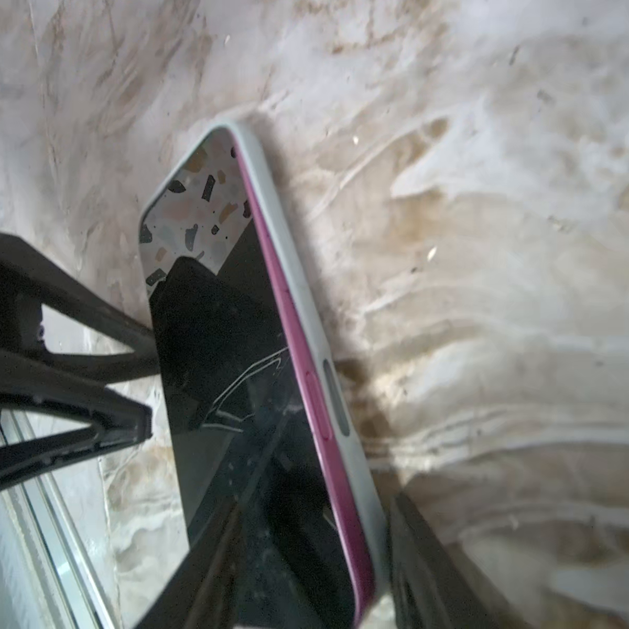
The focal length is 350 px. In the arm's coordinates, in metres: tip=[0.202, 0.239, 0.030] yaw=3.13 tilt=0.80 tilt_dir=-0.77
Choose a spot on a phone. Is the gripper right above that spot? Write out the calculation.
Phone: pixel (268, 448)
Where the gripper would land: (314, 511)
Offset right in the image ≈ -0.018 m
Offset up in the image ≈ 0.013 m
Image right, in the arm's axes = (cos(yaw), sin(yaw)) = (cos(3.13), sin(3.13)) = (-1.000, 0.012)
Image up, in the arm's axes = (-sin(yaw), cos(yaw)) = (-0.012, -1.000)
Move = offset right * image right + offset up * image up = -0.018 * (-1.000, 0.012) + 0.013 * (-0.012, -1.000) = (0.018, -0.013) m
Target = tip + move = (0.202, 0.239) + (0.018, -0.013) = (0.220, 0.226) m
Length of the move = sqrt(0.018^2 + (-0.013)^2) = 0.022 m
Lined up (within 0.02 m)? 0.022 >= 0.02, so no
